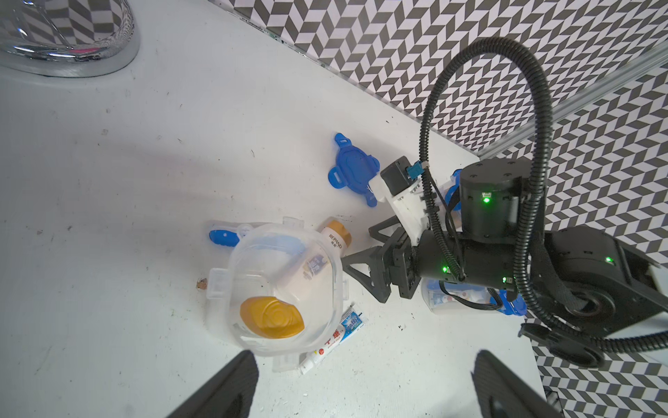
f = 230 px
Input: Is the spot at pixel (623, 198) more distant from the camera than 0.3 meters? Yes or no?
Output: yes
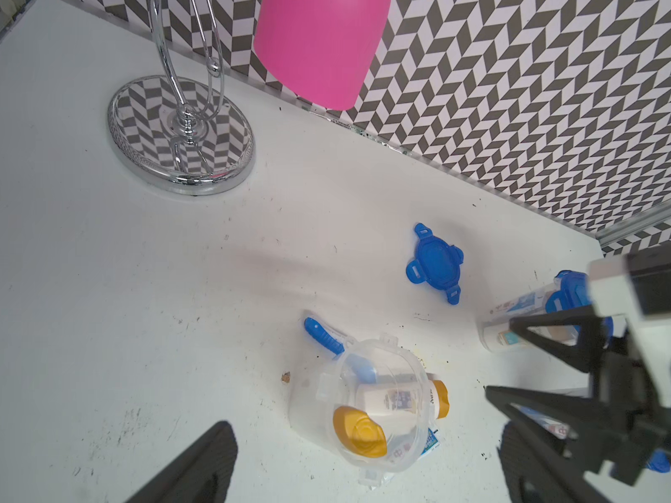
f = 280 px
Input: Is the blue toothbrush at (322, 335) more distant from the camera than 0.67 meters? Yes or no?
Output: no
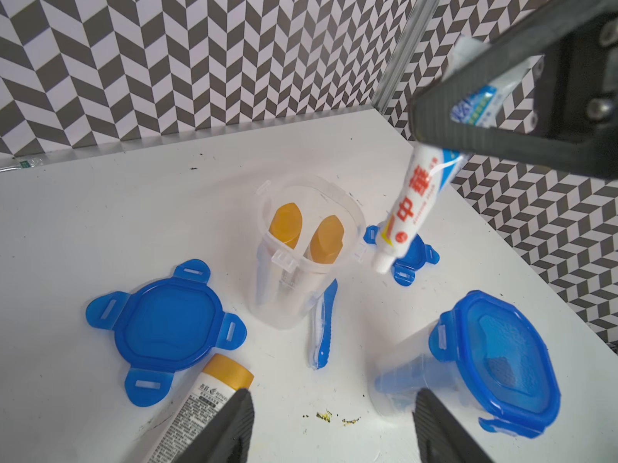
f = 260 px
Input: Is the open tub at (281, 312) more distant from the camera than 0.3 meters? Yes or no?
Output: no
